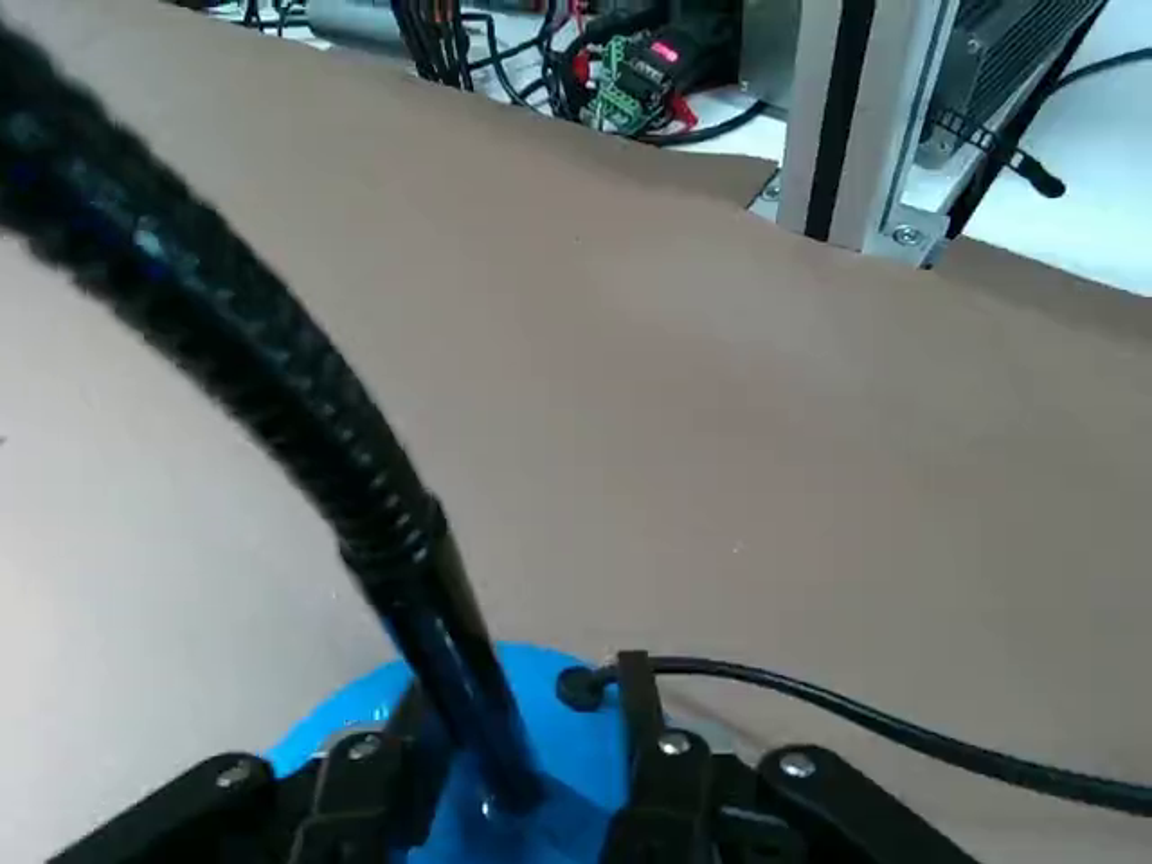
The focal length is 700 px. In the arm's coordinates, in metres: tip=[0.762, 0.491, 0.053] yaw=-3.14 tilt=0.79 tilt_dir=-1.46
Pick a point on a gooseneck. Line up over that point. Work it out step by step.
Gooseneck: pixel (272, 414)
Where the gripper would land: (543, 686)
Gap right in the picture ≈ -0.002 m
Gap up in the picture ≈ -0.020 m (measured parallel to the ground, though from here the point appears above the landing spot)
Picture right, in the arm's axes = (cos(yaw), sin(yaw)) = (cos(-3.14), sin(-3.14)) = (-1.000, -0.002)
Picture up, in the arm's axes = (-sin(yaw), cos(yaw)) = (0.002, -1.000)
Move = gap right × picture right + gap up × picture up = -0.002 × (-1.000, -0.002) + (-0.020) × (0.002, -1.000) = (0.002, 0.020) m
New position = tip + move = (0.762, 0.491) + (0.002, 0.020) = (0.764, 0.511) m
Length of the move = √(0.002² + 0.020²) = 0.02010 m
Lined up before the move (within 0.02 m)? 0.02010 ≥ 0.02, so no
